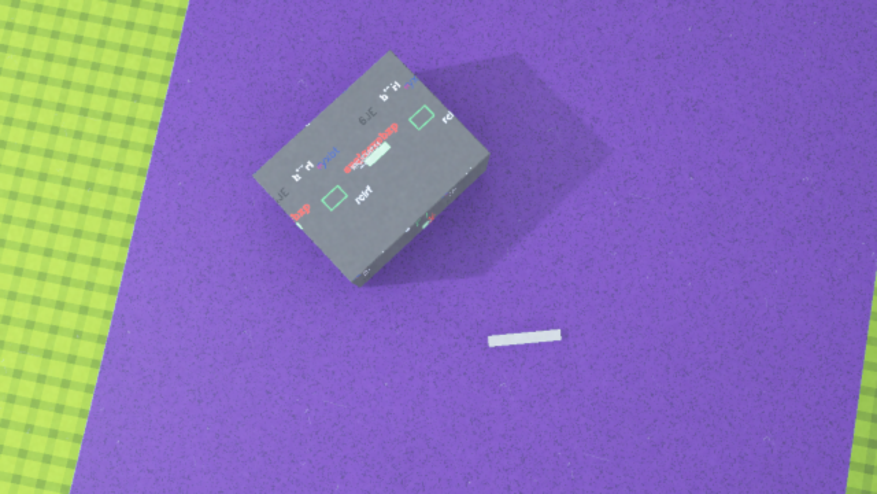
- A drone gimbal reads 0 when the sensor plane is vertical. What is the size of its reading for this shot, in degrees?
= 84
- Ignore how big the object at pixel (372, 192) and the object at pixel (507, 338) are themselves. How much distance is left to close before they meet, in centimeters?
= 10.3
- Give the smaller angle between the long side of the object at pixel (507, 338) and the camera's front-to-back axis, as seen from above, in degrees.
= 88
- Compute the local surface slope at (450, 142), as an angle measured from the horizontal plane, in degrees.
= 0
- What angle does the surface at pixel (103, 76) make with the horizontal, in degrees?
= 0
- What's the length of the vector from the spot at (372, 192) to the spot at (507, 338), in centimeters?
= 16.8
